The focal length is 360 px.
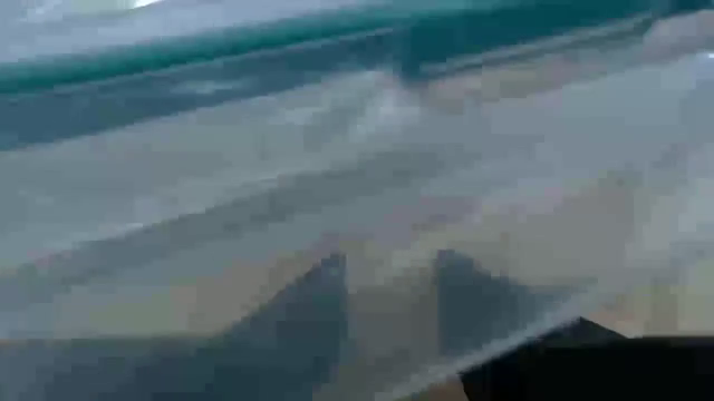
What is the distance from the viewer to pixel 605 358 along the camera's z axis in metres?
0.043

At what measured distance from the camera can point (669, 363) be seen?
36 mm

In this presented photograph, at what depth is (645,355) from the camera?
0.124ft

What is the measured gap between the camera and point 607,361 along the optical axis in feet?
0.140

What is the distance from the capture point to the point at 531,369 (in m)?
0.058

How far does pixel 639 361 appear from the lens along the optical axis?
38 millimetres
